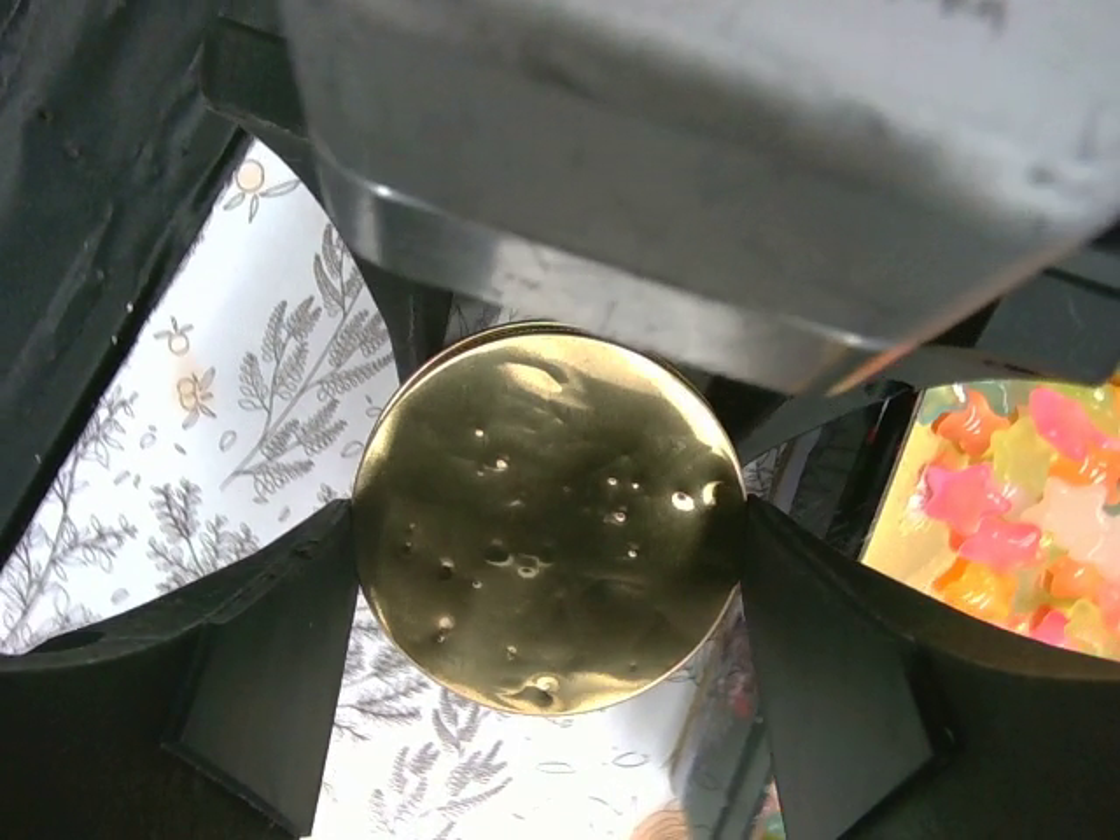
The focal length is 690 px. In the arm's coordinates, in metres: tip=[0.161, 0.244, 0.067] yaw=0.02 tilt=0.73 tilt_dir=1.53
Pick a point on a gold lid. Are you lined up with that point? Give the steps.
Gold lid: at (550, 490)
Going straight down, the gripper lands at: (554, 516)
Gap right in the image ≈ -0.001 m
Gap up in the image ≈ 0.009 m
Image right, in the arm's axes = (cos(yaw), sin(yaw)) = (cos(0.02), sin(0.02)) = (1.000, 0.020)
Image up, in the arm's axes = (-sin(yaw), cos(yaw)) = (-0.020, 1.000)
Move = gap right × image right + gap up × image up = -0.001 × (1.000, 0.020) + 0.009 × (-0.020, 1.000) = (-0.001, 0.009) m
Goal = tip + move = (0.161, 0.244) + (-0.001, 0.009) = (0.160, 0.253) m
Length of the move = √((-0.001)² + 0.009²) = 0.009 m
Lined up (within 0.02 m)? 0.009 < 0.02, so yes
